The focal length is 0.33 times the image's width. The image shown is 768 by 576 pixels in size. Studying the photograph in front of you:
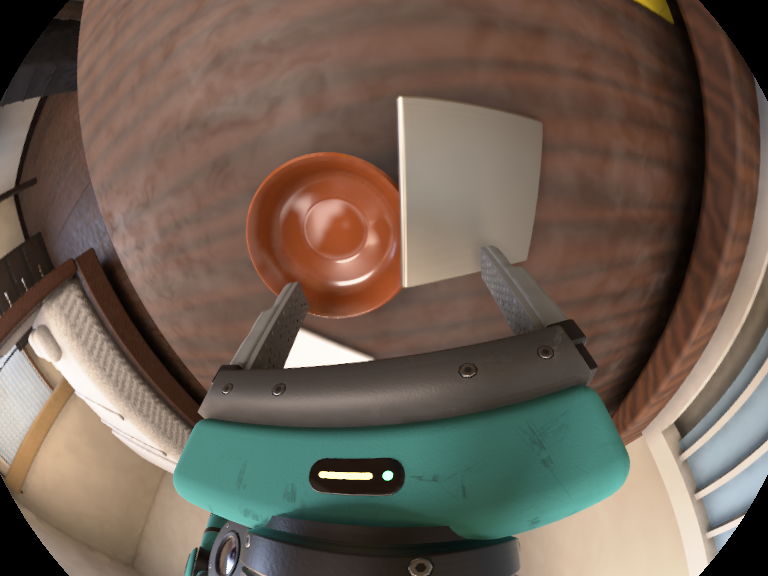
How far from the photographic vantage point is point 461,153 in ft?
0.402

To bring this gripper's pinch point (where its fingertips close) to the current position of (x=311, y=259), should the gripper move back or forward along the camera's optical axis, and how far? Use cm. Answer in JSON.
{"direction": "forward", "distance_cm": 3.1}

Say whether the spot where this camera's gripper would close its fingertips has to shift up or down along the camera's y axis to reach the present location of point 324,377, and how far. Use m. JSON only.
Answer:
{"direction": "down", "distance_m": 0.030}

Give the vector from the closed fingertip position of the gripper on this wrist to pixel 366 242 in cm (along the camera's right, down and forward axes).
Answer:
(-1.5, -2.6, 2.5)

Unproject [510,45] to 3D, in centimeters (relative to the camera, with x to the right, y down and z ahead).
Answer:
(8.6, -16.5, 10.3)

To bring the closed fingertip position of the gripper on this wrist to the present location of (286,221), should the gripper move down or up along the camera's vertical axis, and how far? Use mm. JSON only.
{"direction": "up", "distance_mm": 41}

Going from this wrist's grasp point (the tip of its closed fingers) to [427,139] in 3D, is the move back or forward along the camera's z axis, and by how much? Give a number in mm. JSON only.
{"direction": "back", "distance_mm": 39}

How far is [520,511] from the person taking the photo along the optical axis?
2.7 cm

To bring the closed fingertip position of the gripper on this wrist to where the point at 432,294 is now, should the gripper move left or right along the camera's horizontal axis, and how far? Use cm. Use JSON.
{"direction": "right", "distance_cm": 3.6}

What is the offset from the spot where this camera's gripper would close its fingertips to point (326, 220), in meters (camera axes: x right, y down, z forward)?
(-0.043, -0.041, 0.018)

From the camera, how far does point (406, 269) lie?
0.147 metres

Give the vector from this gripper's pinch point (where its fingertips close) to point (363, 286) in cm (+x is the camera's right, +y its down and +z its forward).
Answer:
(-1.8, 0.5, 3.3)

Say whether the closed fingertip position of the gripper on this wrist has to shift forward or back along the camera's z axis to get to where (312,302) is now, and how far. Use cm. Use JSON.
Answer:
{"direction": "forward", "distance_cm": 2.7}

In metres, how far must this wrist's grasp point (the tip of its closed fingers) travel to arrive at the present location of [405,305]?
0.066

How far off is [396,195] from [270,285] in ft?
0.338

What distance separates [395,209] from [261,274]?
99 mm

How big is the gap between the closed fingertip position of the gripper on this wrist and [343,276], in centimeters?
4.9

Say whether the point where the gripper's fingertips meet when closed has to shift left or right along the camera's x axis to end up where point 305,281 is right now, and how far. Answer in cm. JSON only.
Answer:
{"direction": "left", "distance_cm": 6.2}

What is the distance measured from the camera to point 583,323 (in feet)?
0.729

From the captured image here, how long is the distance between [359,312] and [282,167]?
10.5 cm
